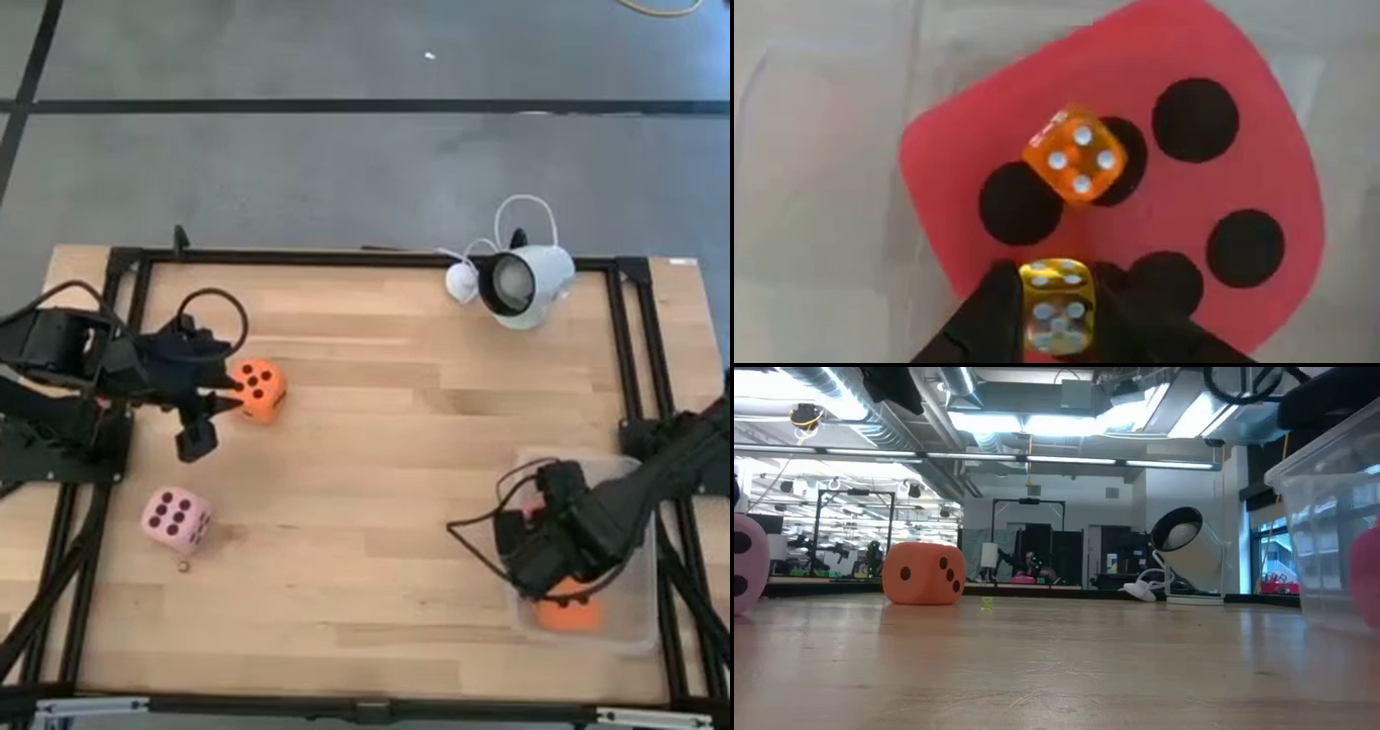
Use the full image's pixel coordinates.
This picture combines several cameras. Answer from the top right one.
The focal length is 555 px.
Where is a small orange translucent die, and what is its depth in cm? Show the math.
Position in the image: (1074, 159)
Edges: (1047, 123), (1107, 187)
Size in pixels = √((1107 - 1047)² + (187 - 123)²) = 88 px
Actual size ≈ 1.7 cm
Distance from the camera = focal length × actual size / size in pixels = 555 × 1.7 / 88 = 10.7 cm
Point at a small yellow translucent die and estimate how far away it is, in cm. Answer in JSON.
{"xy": [1059, 304], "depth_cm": 9.8}
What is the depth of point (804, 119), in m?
0.181
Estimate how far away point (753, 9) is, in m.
0.173
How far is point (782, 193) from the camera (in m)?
0.184
